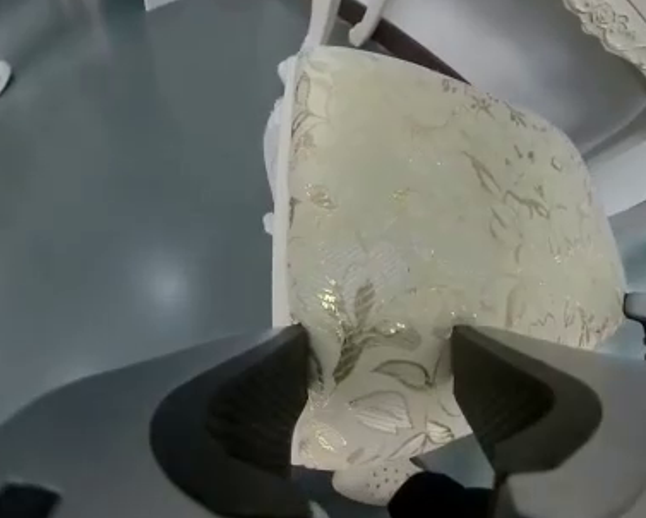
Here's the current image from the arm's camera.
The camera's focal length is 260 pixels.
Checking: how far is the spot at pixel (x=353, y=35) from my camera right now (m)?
0.618 m
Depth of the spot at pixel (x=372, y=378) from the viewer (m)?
0.097 m
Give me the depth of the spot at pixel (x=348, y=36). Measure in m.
0.645 m
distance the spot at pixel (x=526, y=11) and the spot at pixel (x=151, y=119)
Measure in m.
0.993 m
